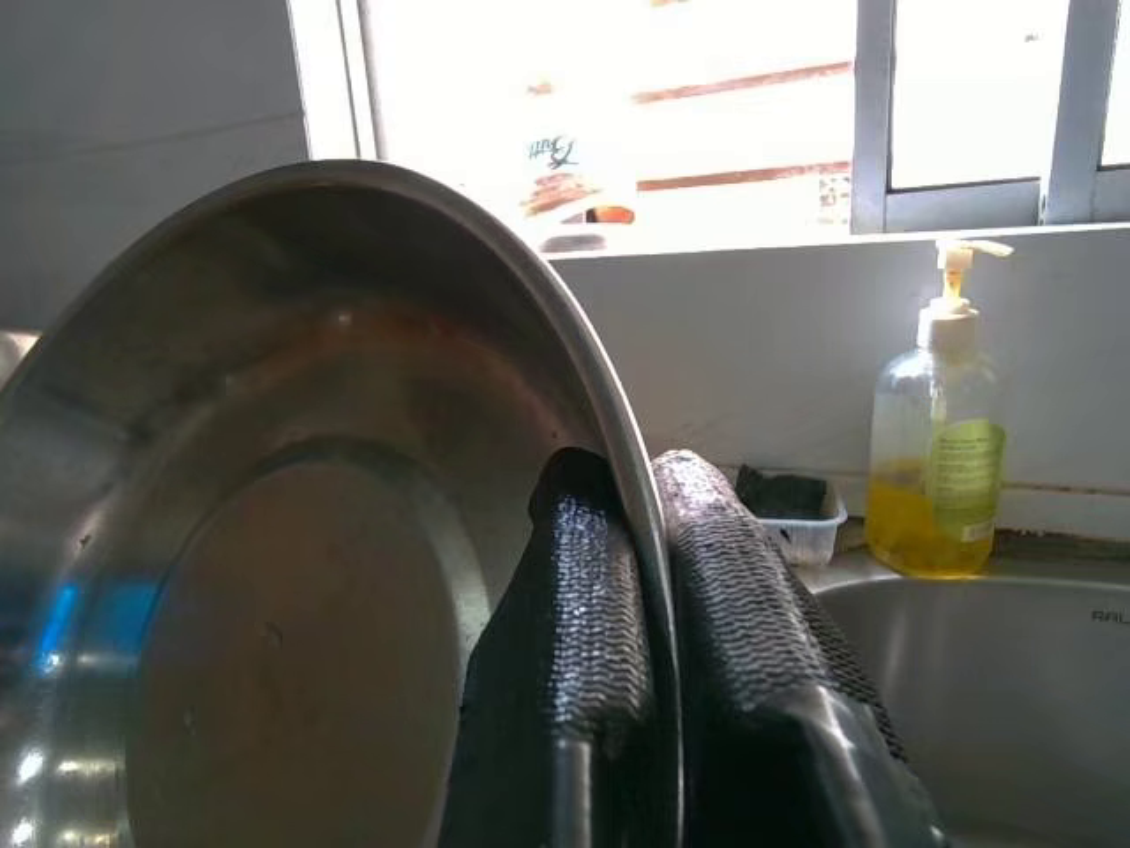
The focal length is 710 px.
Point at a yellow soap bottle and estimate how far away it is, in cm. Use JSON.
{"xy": [936, 428], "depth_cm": 40.7}
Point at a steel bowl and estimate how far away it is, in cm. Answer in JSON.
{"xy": [276, 440], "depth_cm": 17.1}
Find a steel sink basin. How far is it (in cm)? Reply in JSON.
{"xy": [1001, 666], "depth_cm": 41.7}
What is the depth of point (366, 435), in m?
0.16
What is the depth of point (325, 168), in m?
0.13
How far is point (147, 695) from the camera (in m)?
0.16
